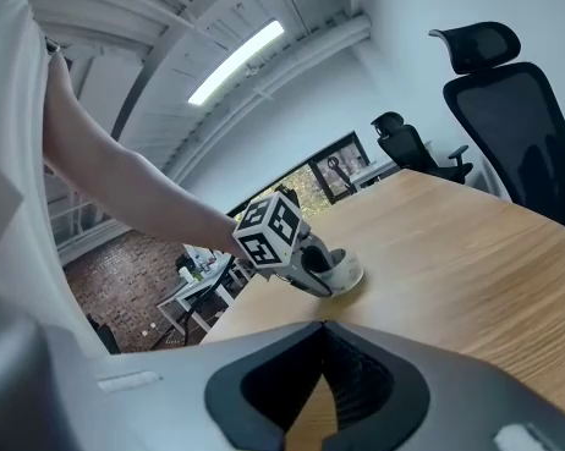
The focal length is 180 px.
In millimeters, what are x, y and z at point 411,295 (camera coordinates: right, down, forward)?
(175, 98, 206)

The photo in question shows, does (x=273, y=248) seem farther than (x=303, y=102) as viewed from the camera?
No

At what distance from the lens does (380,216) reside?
523 mm

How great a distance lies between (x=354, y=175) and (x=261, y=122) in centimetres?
188.8

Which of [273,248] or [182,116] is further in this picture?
[182,116]

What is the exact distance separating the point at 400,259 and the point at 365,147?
282.6 cm

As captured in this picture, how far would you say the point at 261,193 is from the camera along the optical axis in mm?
3635

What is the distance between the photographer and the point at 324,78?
2381mm

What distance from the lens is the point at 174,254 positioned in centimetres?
430.2

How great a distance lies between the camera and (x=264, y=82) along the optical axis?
2.106m

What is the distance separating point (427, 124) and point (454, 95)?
1.872 m

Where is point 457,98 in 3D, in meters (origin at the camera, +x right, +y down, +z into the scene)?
(0.412, -0.332, 0.279)

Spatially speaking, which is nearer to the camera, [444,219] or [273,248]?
[273,248]

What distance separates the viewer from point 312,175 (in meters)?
3.205

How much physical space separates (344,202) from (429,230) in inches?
29.59

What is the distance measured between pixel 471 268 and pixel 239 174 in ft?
12.209

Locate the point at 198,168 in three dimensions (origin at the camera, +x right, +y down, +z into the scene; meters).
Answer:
(-1.789, -1.200, 3.836)

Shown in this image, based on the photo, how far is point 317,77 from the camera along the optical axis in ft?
7.928

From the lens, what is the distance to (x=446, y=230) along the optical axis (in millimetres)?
263

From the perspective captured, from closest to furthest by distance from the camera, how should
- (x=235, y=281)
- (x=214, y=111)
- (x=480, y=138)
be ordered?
(x=480, y=138) → (x=214, y=111) → (x=235, y=281)

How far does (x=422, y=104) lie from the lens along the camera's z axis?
1408 millimetres

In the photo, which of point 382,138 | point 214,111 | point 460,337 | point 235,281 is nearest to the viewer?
point 460,337

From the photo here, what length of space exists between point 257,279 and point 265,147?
2.945 m
